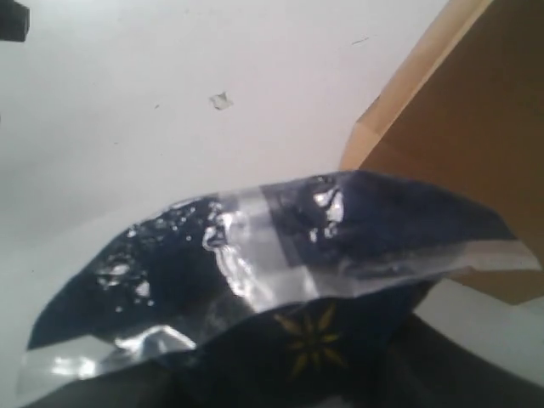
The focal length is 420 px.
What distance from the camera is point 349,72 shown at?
1.788ft

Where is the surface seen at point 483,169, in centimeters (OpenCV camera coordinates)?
(13.8, -1.1, 27.4)

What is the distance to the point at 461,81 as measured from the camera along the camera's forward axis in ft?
0.760

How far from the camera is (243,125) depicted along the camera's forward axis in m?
0.475

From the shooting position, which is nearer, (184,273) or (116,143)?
(184,273)

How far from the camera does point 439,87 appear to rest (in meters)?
0.242

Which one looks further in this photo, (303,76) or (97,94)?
(303,76)

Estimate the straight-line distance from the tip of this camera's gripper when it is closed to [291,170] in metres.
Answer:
0.341

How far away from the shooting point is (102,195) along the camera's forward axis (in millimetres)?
405

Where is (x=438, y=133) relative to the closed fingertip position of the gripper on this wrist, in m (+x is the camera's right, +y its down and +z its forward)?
(0.105, -0.067, 0.147)

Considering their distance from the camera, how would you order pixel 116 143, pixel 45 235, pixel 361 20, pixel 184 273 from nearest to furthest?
pixel 184 273, pixel 45 235, pixel 116 143, pixel 361 20

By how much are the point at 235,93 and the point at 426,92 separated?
28.7 centimetres

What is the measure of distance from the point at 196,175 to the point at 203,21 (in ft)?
0.756

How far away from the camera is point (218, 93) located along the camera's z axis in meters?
0.490

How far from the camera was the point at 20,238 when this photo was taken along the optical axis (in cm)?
37.2

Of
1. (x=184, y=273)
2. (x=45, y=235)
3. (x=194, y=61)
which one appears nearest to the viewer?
(x=184, y=273)

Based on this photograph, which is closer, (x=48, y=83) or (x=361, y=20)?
(x=48, y=83)

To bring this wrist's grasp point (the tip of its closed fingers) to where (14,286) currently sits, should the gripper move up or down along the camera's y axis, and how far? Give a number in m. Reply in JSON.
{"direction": "down", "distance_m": 0.051}

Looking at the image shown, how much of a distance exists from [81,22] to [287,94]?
261 mm

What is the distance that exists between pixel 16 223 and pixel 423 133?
0.349m

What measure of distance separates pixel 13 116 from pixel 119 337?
0.433 meters

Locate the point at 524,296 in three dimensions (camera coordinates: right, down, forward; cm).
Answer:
(23.3, 10.1, 38.8)

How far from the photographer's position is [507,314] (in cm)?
41.6

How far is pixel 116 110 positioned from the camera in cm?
45.3

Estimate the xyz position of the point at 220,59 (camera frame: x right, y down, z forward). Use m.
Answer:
(-0.062, -0.156, 0.517)

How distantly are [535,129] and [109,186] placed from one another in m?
0.353

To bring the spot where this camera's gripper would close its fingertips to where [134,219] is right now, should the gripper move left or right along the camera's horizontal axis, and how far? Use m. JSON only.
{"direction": "left", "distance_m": 0.131}
